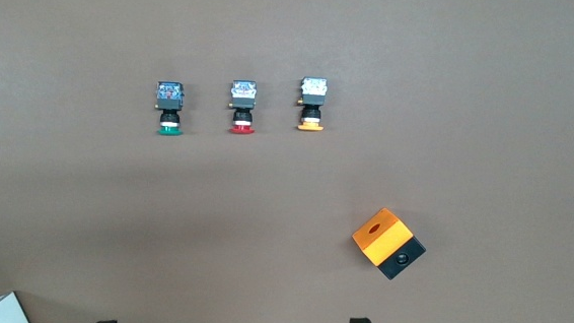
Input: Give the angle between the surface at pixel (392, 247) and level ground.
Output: Approximately 0 degrees.
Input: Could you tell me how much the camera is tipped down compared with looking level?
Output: Approximately 81 degrees.
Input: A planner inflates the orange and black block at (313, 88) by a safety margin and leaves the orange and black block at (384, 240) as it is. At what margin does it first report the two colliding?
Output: Approximately 15.9 centimeters.
